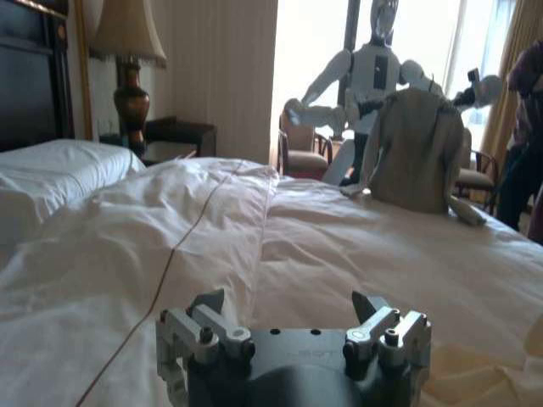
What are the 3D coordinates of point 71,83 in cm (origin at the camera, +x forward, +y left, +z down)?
(151.2, 113.1, -50.8)

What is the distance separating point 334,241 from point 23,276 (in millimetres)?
734

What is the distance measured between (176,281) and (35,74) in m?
1.300

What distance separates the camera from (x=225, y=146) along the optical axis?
3.241 metres

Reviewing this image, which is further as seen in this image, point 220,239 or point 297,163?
point 297,163

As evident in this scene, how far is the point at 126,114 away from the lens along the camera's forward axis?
1728mm

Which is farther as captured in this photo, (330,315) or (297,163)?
(297,163)

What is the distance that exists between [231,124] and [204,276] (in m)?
2.847

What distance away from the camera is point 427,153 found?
1.268 meters

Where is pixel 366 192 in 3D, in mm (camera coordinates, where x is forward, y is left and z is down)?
(1468, -480, -53)

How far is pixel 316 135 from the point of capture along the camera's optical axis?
3.562 metres

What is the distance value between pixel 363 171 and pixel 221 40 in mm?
2365

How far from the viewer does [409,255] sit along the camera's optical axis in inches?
32.08

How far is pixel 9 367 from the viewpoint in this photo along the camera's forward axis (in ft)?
1.110

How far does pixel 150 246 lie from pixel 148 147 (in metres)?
1.563

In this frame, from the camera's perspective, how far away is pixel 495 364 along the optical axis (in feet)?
1.586

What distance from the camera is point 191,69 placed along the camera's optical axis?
3.073 metres

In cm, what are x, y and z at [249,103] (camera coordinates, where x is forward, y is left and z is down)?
(319.2, 30.3, -88.8)

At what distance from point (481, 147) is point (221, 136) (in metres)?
3.928

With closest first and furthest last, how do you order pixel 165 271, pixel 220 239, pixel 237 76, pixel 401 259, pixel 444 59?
pixel 165 271
pixel 220 239
pixel 401 259
pixel 237 76
pixel 444 59

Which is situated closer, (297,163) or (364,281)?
(364,281)

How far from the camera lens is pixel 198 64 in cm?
307.8

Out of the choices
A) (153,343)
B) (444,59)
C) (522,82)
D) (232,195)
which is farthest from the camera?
(444,59)
